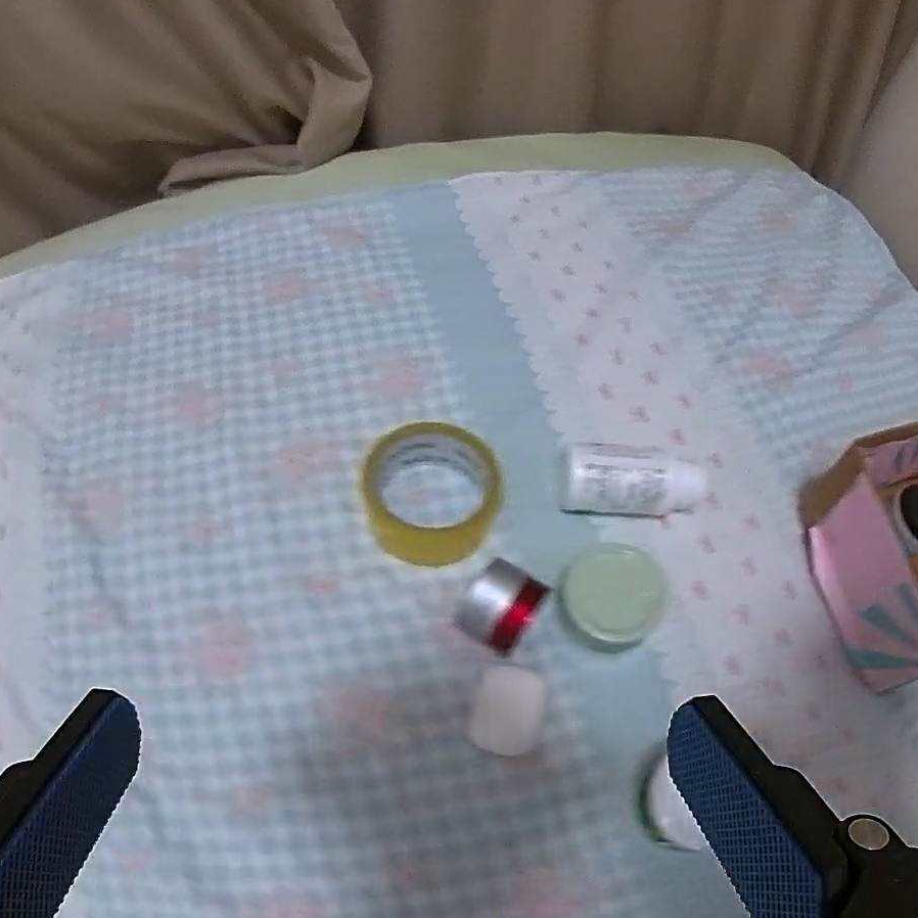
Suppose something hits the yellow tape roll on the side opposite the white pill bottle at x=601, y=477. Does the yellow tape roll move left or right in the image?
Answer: right
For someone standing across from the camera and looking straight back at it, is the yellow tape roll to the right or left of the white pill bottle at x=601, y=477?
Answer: right
